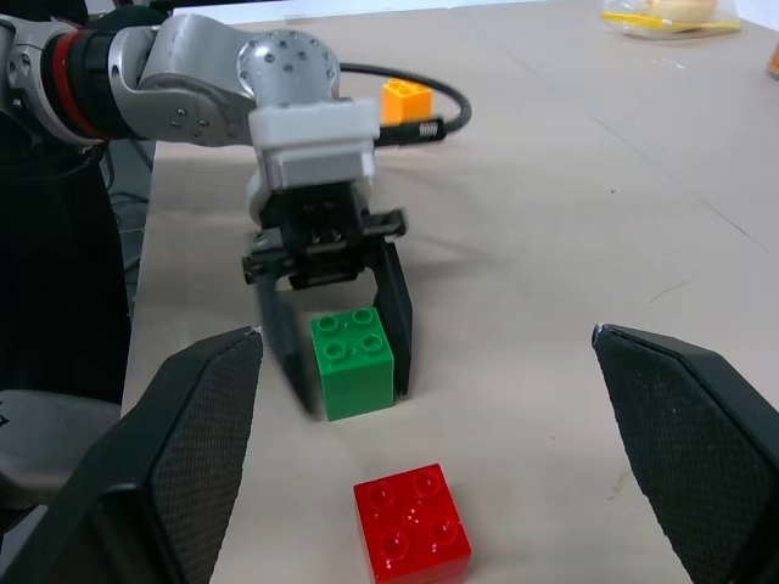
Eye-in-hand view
**gripper aperture needed for the green cube, in cm? Format: JSON**
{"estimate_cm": 3.0}

**How long is the green cube in actual size, in cm? Format: JSON**
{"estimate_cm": 4.5}

